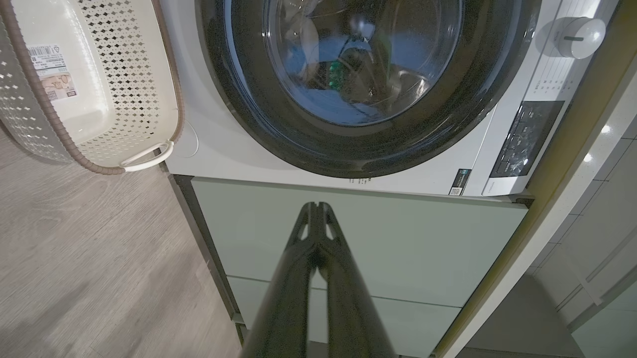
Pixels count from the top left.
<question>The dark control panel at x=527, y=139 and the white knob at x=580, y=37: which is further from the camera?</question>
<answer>dark control panel</answer>
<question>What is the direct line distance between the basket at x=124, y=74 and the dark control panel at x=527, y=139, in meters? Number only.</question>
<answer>0.748</answer>
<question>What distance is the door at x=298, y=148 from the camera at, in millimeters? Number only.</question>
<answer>463</answer>
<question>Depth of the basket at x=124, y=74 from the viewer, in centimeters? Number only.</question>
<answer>44.9</answer>
